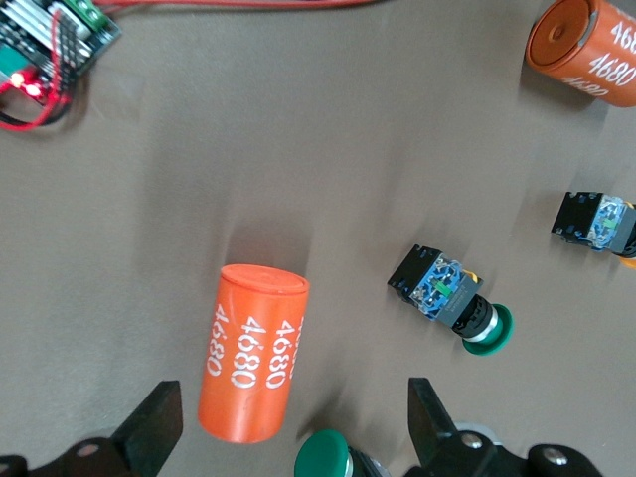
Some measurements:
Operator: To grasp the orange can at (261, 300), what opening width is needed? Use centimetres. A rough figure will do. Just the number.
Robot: 4
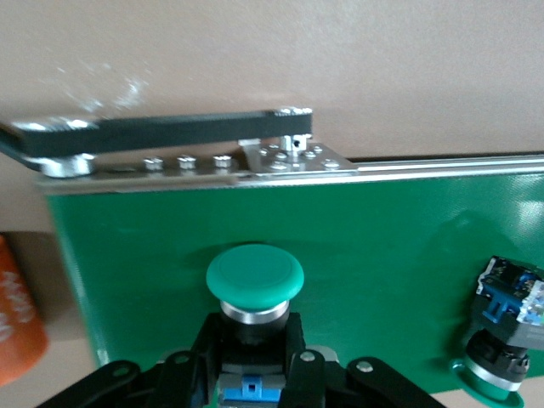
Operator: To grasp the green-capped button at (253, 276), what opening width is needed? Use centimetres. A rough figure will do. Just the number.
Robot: 4
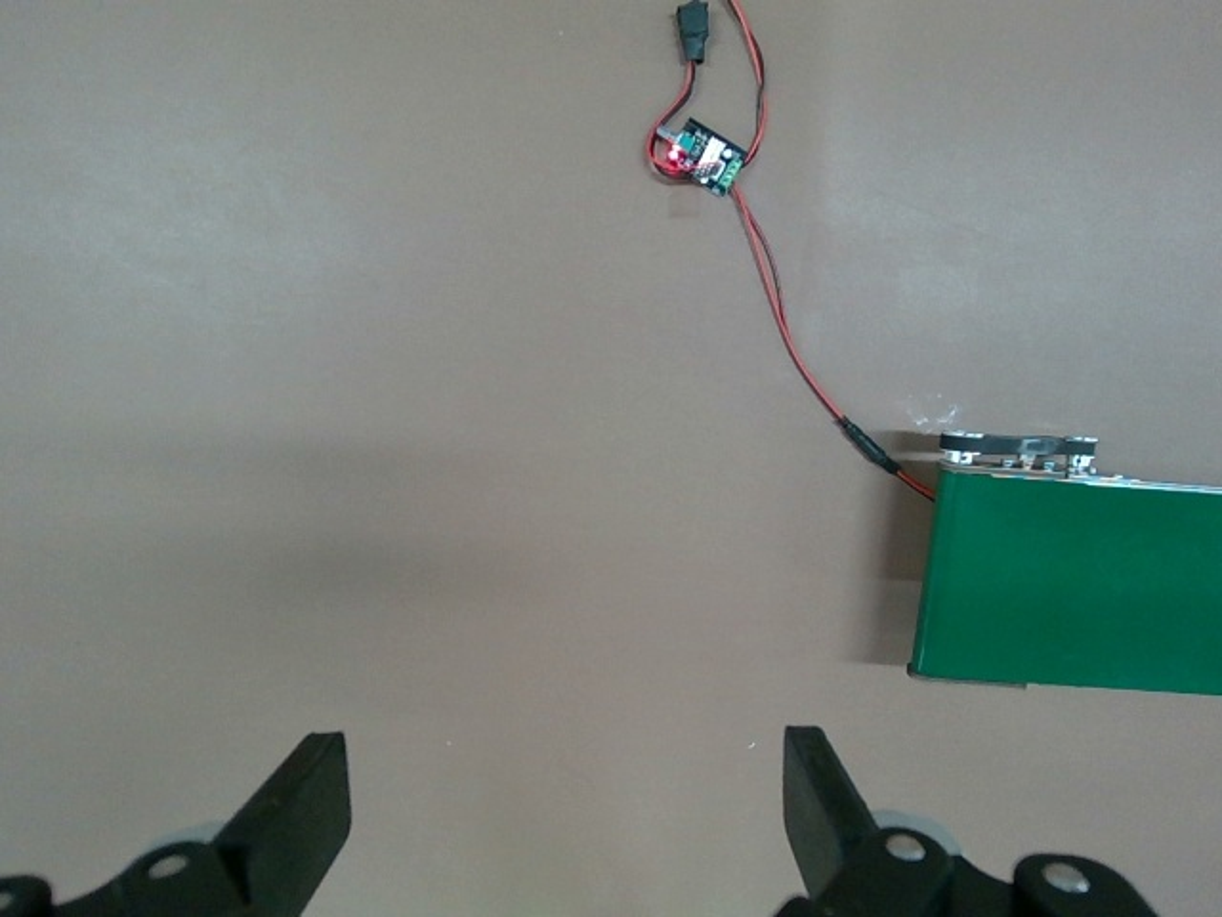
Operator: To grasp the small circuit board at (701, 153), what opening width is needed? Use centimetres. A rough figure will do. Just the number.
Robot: 3
